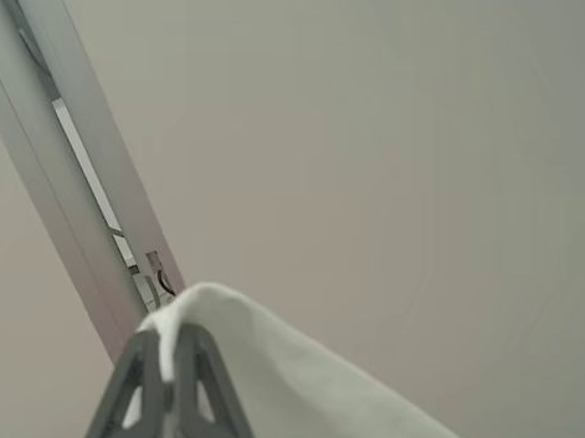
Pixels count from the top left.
Tell me the distance from the viewpoint to the metal rail at [13, 58]. Report lengths in cm.

34.1 centimetres

How far would I have to move to get from the point at [390, 166] to the point at [22, 416] in a straight line (cm)?

31.9 centimetres

The point at [416, 35] to the metal rail at [13, 58], how far (cm)?

22.4 centimetres

Which of the point at [576, 330] and the point at [22, 416] is at the greater distance from the camera?

the point at [22, 416]

Where along the depth axis is the point at [376, 174], counting from the camera (cm)?

32.4 centimetres

Is it more than 20 centimetres from the camera to the point at [416, 35]?

yes

